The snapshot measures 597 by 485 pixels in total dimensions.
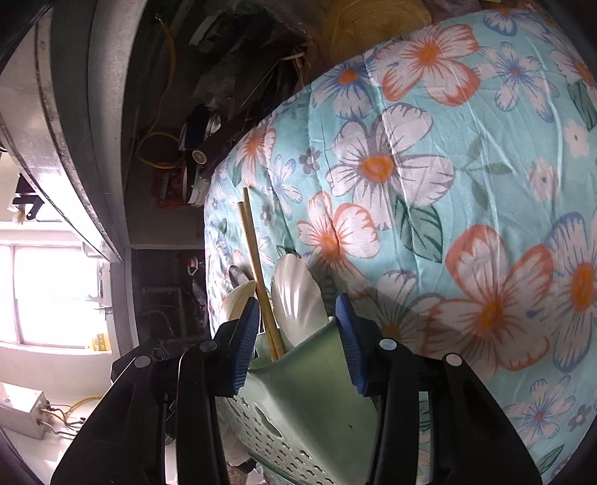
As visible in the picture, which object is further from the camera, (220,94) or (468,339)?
(220,94)

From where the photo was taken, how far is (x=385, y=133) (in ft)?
0.329

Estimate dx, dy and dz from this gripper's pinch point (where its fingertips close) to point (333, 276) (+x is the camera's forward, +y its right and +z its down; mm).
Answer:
(18, 23, -17)

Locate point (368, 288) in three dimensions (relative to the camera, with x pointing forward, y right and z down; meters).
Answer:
(0.124, 0.041, 0.024)

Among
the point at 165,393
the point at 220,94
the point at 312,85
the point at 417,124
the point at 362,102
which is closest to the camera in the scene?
the point at 165,393

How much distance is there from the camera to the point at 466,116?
6.9 cm

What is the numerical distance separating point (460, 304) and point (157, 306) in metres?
1.458

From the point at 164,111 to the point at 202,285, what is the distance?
0.890 meters

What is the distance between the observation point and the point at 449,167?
0.081 metres

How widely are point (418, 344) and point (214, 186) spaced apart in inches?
10.77

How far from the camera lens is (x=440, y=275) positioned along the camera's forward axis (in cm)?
8.9

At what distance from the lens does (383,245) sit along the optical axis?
0.111 metres

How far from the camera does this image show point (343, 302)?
112mm

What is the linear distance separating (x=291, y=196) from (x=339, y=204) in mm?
45

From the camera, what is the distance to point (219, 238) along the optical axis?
0.928 feet

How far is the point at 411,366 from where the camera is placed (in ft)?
0.213

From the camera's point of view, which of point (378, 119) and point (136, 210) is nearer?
point (378, 119)

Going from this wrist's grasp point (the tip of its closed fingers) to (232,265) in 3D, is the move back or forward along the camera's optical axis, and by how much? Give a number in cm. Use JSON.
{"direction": "forward", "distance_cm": 12.8}

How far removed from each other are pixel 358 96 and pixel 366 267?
10.1cm

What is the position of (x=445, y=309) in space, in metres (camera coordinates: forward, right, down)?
(0.088, 0.070, 0.029)

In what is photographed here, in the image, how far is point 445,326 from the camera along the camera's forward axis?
88 mm

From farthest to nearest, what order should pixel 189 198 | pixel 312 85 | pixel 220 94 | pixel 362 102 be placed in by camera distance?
pixel 189 198
pixel 220 94
pixel 312 85
pixel 362 102

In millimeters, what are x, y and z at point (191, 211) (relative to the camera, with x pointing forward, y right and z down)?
(917, -451, -152)

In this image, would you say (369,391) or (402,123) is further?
(402,123)

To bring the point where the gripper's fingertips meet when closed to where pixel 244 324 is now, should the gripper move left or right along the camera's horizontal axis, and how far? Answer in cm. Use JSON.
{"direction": "left", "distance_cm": 2.5}

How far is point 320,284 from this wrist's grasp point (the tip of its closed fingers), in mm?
35

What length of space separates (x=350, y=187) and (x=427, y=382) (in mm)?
102
